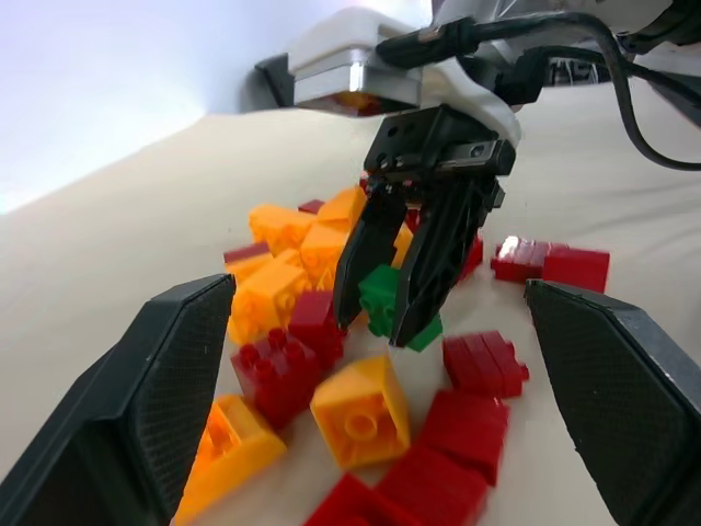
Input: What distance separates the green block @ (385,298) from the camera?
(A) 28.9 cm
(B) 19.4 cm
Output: B
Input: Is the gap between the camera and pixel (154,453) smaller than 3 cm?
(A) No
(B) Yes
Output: A
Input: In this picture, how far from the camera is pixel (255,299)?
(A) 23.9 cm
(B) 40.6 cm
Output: A
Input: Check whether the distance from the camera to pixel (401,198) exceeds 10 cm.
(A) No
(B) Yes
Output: B
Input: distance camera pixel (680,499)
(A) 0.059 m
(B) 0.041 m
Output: A
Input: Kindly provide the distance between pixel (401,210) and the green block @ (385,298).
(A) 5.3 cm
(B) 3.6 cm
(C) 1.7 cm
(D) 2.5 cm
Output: A
